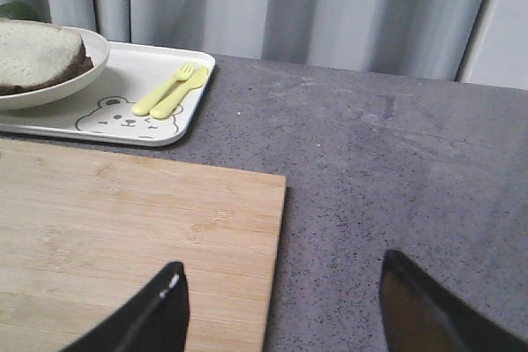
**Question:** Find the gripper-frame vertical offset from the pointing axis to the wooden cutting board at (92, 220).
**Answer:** down: 9.5 centimetres

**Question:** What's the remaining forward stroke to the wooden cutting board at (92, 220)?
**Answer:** about 22.4 centimetres

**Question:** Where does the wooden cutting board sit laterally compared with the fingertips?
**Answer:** left: 15.9 centimetres

